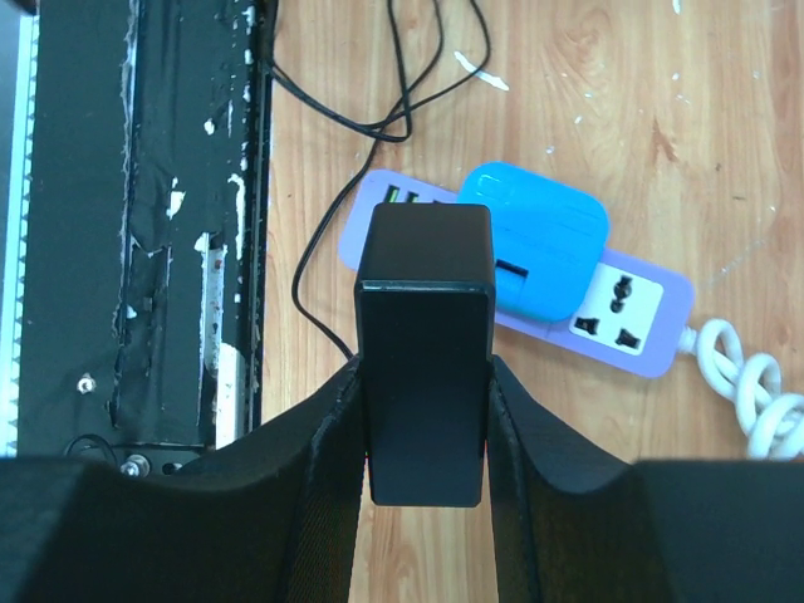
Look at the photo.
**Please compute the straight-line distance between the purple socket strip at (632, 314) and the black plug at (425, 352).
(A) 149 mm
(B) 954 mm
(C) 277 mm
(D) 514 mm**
(A)

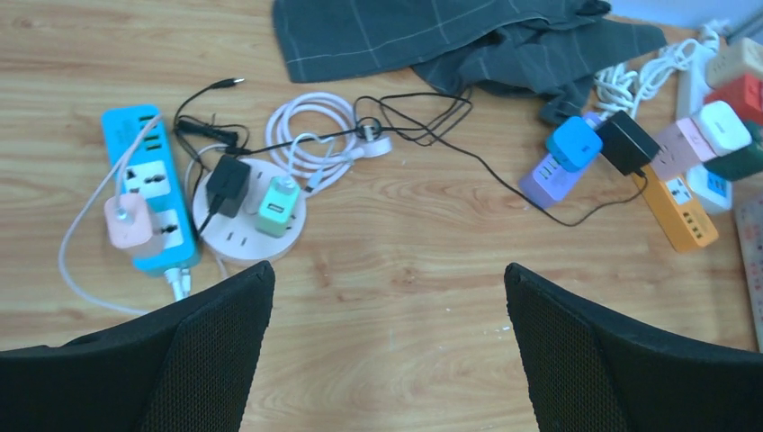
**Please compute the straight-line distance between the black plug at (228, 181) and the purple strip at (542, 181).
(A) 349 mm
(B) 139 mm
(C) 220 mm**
(A)

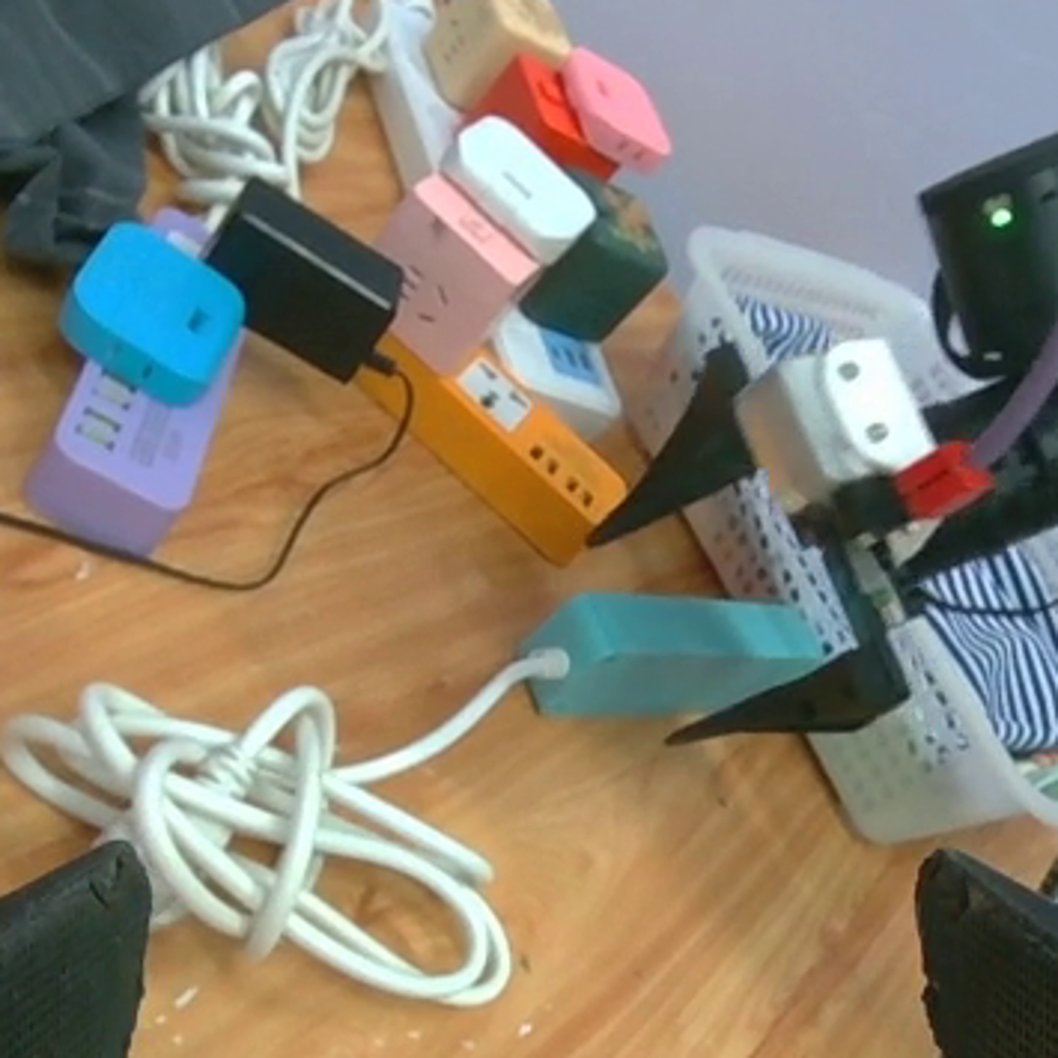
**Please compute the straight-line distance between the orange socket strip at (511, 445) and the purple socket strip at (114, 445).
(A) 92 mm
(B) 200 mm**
(B)

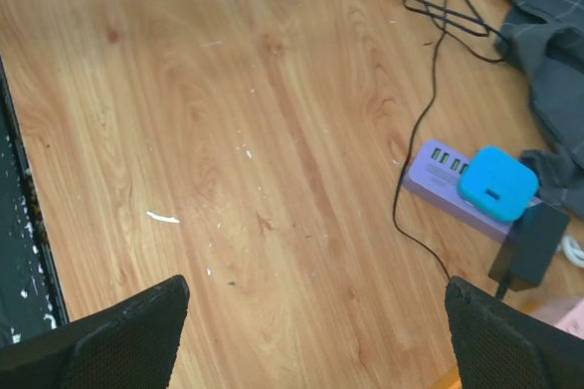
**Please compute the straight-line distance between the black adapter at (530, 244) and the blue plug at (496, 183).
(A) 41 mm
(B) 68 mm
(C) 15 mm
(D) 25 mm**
(B)

